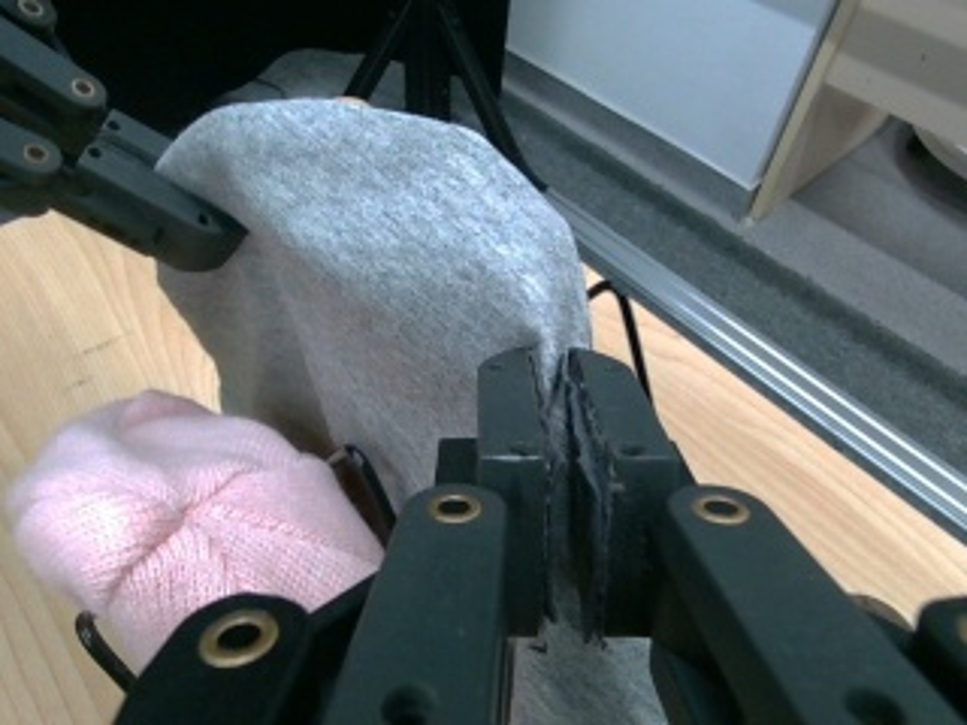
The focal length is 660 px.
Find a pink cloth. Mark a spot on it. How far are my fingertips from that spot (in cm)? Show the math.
Where the fingertips would meet: at (546, 400), depth ≈ 11.2 cm
Pink cloth: at (173, 505), depth ≈ 12.4 cm
Forward = object depth − fingertip depth = 12.4 − 11.2 = 1.2 cm
Right of the fingertips ≈ -7.0 cm
Down from the fingertips ≈ 2.1 cm
Total distance = √(forward² + right² + down²) = √(1.2² + (-7.0)² + 2.1²) = 7.4 cm
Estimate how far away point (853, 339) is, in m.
1.21
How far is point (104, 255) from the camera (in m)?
0.44
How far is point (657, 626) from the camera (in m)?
0.07
